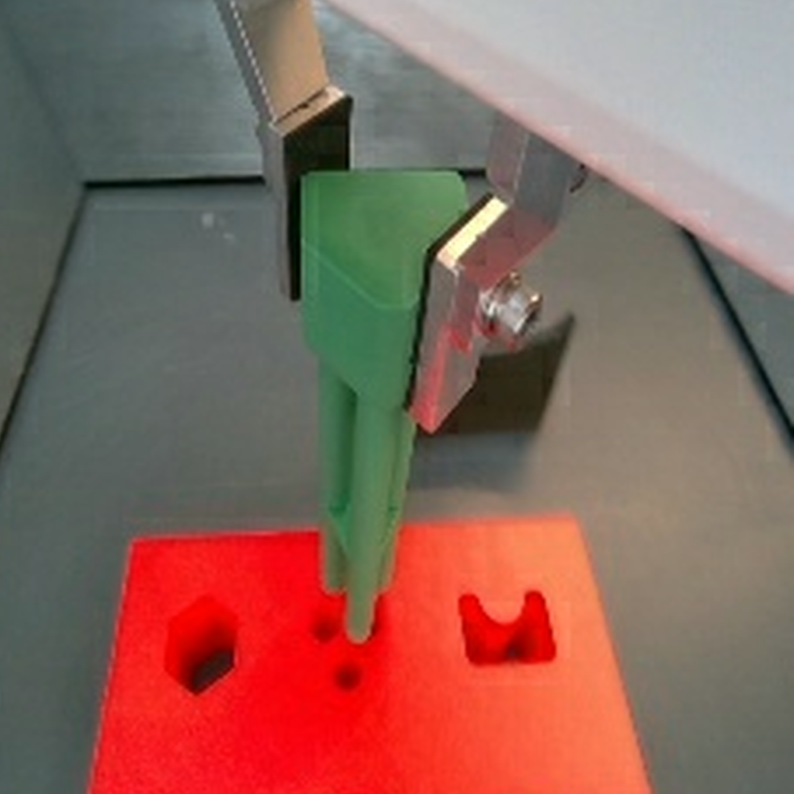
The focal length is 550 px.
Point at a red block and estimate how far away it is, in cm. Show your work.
Pixel: (250, 704)
Opposite edges: (106, 697), (624, 697)
Apparent span = 624 − 106 = 518 px
Real span ≈ 22.6 cm
Depth = focal length × real span ÷ apparent span = 550 × 22.6 ÷ 518 = 24.0 cm
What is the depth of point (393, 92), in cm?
48.0
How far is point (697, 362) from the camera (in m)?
0.397
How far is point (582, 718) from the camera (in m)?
0.233
